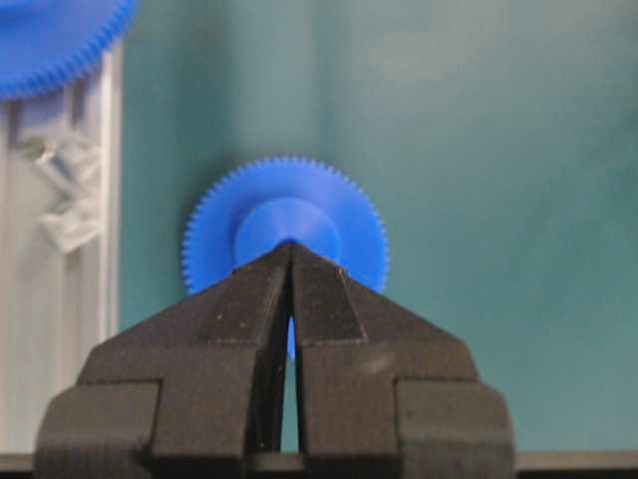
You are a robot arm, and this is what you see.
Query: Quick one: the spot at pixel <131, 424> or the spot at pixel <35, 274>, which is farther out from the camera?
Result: spot at pixel <35, 274>
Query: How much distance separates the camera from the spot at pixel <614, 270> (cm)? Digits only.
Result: 32.3
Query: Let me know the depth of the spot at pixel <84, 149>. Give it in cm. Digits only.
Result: 31.5
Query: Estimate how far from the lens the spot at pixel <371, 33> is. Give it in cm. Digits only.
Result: 33.3
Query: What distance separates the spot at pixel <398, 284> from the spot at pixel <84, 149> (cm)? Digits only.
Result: 17.0
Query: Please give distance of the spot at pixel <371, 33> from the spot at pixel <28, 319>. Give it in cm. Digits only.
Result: 22.2
